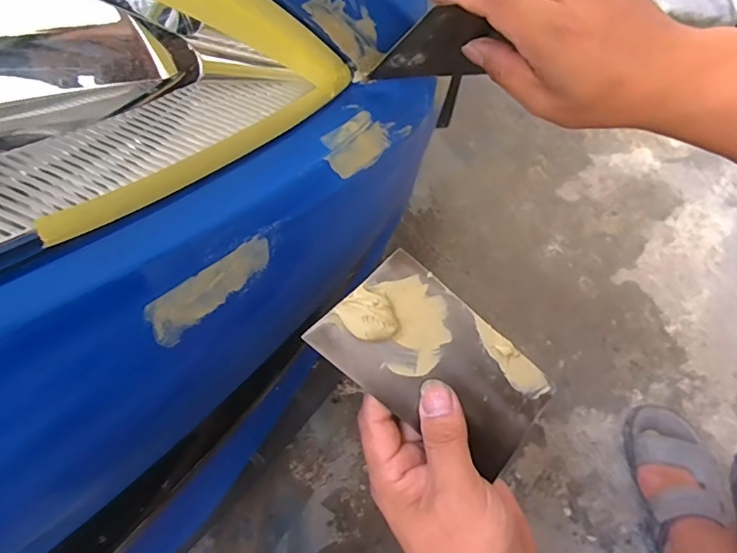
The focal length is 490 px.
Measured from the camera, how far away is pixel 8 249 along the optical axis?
16.5 centimetres

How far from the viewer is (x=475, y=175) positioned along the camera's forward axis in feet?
3.142

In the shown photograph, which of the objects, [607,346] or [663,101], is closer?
[663,101]

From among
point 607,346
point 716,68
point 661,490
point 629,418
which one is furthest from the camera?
point 607,346

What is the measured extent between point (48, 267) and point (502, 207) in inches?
32.71

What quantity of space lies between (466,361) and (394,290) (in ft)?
0.193

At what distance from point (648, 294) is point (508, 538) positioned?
29.33 inches

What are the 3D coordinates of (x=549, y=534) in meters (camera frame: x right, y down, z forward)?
(0.231, 0.332, 0.656)

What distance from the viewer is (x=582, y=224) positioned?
927 mm

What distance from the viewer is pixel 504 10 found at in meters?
0.254

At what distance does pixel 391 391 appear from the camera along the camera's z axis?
0.895ft

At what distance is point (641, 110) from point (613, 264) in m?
0.674

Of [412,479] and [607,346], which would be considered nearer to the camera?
[412,479]

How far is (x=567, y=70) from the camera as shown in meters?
0.265

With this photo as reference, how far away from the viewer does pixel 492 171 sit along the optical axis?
96.4cm

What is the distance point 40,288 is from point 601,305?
830mm

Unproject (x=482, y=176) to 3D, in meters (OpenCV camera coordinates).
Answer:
(0.215, -0.190, 0.959)

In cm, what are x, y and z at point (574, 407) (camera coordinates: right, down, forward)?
(29.9, 19.2, 74.8)

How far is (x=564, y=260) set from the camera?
870 millimetres

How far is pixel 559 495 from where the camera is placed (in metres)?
0.683

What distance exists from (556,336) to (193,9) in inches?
29.09

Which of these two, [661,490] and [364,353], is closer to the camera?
[364,353]

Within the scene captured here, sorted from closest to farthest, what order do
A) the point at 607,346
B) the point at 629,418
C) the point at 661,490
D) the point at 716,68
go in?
1. the point at 716,68
2. the point at 661,490
3. the point at 629,418
4. the point at 607,346
